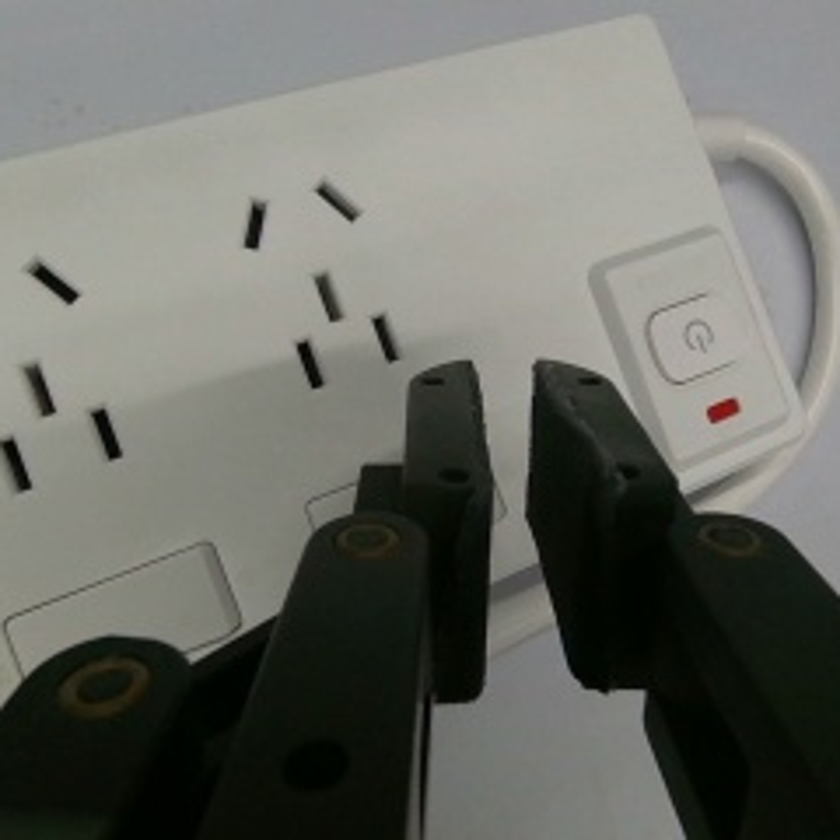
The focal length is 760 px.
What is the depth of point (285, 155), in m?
0.117
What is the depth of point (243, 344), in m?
0.113
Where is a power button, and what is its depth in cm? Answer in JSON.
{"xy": [694, 334], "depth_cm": 13.2}
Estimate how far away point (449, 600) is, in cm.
7.5
